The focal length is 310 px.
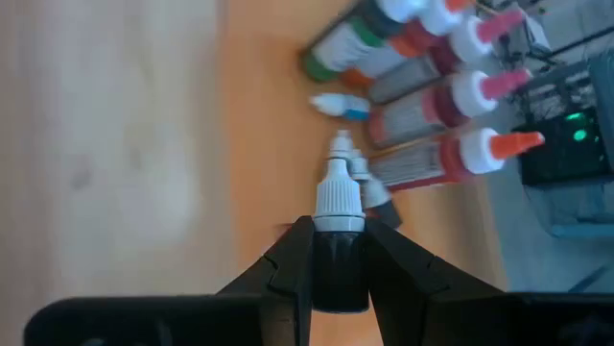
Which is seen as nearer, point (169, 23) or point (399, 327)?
point (399, 327)

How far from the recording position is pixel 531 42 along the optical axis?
2516 mm

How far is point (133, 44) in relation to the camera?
0.180m

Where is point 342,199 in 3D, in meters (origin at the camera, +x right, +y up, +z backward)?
(0.011, -0.007, -0.098)

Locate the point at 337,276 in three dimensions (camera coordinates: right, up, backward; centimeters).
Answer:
(0.9, -2.9, -9.1)

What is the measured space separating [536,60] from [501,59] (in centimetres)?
43.2

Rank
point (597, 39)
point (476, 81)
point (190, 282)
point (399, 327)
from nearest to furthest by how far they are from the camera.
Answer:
point (399, 327) → point (190, 282) → point (476, 81) → point (597, 39)

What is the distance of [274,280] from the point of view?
2.51 inches

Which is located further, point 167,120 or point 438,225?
point 438,225

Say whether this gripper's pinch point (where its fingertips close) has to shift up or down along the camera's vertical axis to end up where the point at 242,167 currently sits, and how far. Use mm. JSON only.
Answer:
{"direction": "up", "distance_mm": 24}

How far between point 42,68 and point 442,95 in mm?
230

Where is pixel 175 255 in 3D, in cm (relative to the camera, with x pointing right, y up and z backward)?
(-7.3, -4.4, -17.2)

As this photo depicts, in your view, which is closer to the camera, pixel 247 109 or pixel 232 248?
pixel 232 248

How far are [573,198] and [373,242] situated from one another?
316.2 cm

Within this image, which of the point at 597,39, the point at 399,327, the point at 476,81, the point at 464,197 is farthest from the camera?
the point at 597,39

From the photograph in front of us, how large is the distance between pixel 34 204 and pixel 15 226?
1.1 centimetres

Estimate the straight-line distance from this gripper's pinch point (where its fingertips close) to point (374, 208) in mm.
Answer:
138

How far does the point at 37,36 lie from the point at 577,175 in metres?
2.679

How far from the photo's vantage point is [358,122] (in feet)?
0.867

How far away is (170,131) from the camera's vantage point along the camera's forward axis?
18.2cm

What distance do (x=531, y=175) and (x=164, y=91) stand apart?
2.630 metres

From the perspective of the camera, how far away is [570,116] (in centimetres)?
209.4

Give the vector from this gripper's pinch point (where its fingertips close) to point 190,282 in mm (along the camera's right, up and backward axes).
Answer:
(-76, -41, -65)

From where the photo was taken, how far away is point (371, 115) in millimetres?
265

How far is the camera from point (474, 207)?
0.342m

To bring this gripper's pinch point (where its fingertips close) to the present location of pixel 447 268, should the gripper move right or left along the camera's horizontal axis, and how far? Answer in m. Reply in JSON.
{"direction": "right", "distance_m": 0.020}

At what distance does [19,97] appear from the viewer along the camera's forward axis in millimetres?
147
